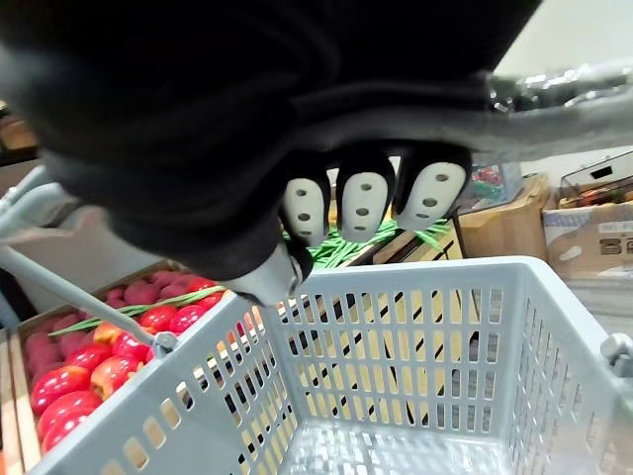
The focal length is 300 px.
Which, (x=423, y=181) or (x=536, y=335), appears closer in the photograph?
(x=423, y=181)

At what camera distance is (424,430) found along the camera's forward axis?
314 mm

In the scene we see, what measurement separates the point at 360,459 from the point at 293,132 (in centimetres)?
34.7

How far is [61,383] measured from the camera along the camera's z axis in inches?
19.21

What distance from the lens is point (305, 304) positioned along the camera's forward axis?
0.545 meters

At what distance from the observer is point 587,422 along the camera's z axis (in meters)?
0.130

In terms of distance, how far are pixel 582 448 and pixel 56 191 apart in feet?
1.313

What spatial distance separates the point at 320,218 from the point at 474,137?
45 millimetres

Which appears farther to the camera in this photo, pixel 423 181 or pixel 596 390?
pixel 596 390

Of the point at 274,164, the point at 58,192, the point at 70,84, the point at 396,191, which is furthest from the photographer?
the point at 58,192

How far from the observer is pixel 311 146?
0.074 metres

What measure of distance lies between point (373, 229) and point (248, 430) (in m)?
0.257

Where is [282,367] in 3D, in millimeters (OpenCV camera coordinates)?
(-29, 131, 330)

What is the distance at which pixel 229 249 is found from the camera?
7.5cm

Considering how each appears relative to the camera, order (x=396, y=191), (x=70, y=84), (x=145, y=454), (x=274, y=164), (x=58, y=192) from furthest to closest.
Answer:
1. (x=58, y=192)
2. (x=145, y=454)
3. (x=396, y=191)
4. (x=274, y=164)
5. (x=70, y=84)

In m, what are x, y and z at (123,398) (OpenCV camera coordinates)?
(-0.113, 0.091, 0.181)

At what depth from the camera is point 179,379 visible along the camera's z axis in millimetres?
216

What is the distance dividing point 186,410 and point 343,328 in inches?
6.13

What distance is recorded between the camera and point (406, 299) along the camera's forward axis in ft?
0.926

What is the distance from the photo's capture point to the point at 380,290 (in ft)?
0.962

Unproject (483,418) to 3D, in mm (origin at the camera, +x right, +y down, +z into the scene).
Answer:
(169, 163, 288)

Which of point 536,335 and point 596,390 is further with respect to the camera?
point 536,335
